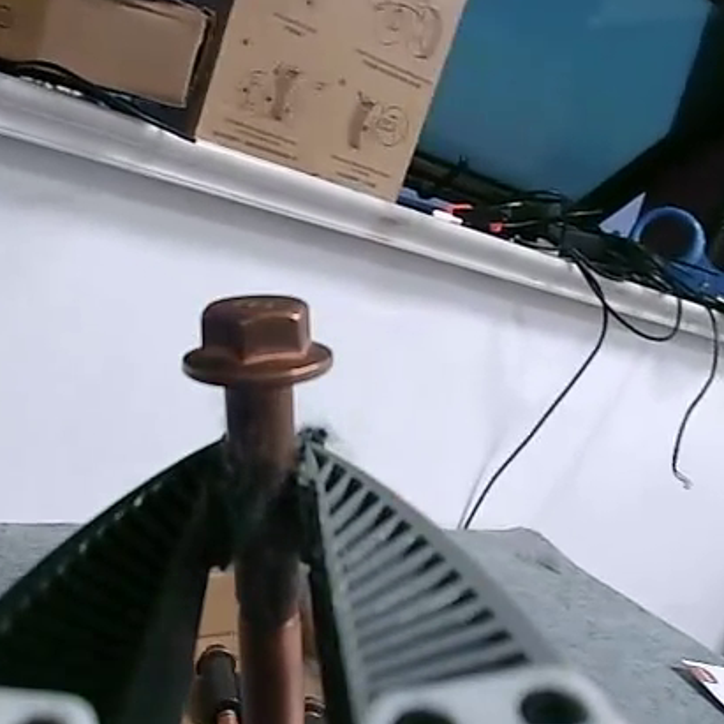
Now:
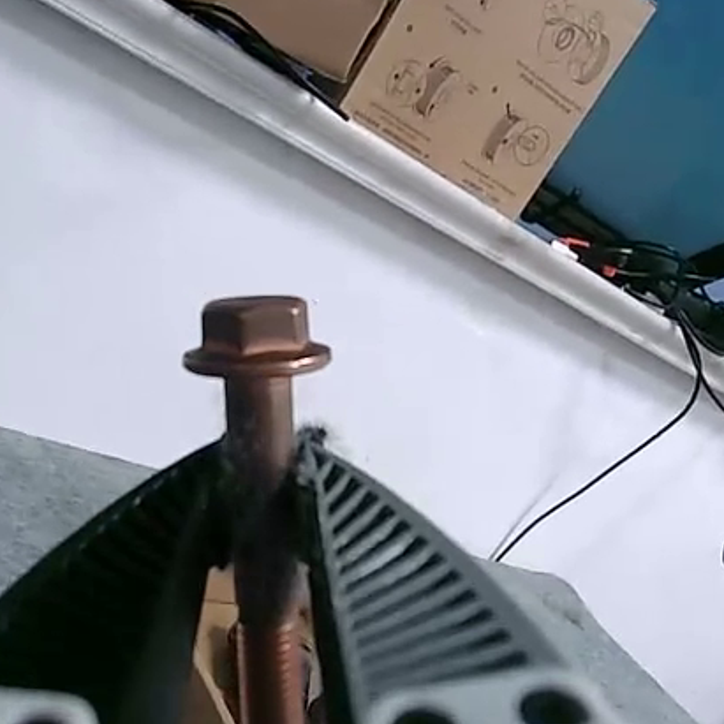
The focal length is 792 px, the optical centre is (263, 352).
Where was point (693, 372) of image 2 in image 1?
[598, 303]
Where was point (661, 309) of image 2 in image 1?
[554, 251]
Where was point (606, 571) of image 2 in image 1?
[571, 512]
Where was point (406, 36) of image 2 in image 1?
[243, 50]
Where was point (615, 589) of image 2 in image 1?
[584, 527]
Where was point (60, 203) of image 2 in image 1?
out of view
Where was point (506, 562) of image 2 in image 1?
[475, 528]
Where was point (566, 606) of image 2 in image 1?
[539, 555]
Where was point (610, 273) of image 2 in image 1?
[497, 229]
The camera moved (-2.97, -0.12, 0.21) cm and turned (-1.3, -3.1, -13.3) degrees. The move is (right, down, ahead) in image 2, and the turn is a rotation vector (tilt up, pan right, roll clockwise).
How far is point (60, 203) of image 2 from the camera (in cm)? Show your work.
In image 1: out of view, so can't triangulate
Depth by eye ≈ 45.2 cm
